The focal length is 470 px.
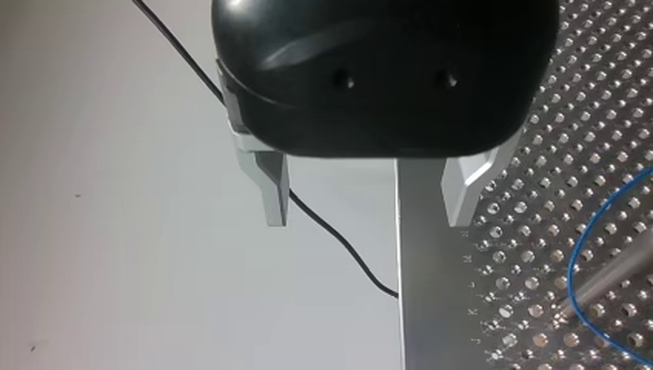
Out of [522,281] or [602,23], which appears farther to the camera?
[602,23]

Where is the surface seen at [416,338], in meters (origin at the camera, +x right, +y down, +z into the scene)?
(0.061, 0.100, 0.338)

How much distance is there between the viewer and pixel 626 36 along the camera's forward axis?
16.34 inches

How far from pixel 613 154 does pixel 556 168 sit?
4.4 centimetres

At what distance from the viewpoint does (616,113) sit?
385 mm

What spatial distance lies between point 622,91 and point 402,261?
9.26 inches

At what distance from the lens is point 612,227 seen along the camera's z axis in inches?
13.78

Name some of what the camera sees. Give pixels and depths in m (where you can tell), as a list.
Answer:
- metal post (615, 273): 0.232 m
- thin black wire (331, 232)
- blue cable (573, 259)
- perforated tabletop (539, 191): 0.368 m

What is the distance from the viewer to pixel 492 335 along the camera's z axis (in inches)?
13.00

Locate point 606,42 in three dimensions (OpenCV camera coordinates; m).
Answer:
(0.243, -0.139, 0.416)

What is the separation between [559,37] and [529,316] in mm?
258

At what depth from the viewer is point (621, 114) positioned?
0.383 meters

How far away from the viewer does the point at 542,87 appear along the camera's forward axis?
0.407 meters

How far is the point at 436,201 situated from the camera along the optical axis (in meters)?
0.380

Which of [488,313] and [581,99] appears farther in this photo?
[581,99]

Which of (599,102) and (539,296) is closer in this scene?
(539,296)

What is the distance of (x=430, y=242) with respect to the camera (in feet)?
1.201

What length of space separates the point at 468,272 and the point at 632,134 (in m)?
0.175
